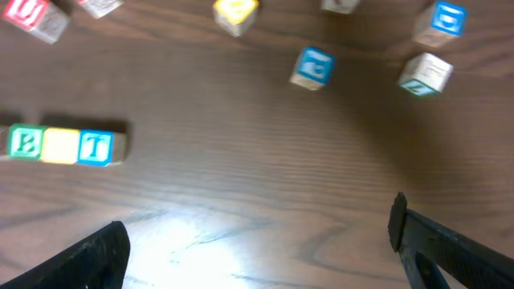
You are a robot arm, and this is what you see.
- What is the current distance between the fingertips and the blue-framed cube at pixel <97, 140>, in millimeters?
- approx. 205 mm
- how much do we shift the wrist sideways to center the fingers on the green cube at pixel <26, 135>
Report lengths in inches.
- 8.2 in left
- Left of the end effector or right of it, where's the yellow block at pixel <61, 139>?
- left
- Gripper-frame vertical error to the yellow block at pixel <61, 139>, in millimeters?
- 24 mm down
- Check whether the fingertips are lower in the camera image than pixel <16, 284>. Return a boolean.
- false
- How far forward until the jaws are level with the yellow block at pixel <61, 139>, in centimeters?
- approx. 14.3 cm
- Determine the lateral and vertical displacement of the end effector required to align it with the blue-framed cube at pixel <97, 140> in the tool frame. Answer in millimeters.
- 144 mm left, 25 mm down
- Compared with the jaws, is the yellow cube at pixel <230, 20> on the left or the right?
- left
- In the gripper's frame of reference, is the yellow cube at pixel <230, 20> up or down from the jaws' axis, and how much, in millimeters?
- 75 mm up
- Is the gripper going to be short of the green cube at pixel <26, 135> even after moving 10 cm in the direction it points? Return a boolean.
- true
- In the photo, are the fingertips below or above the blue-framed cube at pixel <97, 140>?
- below
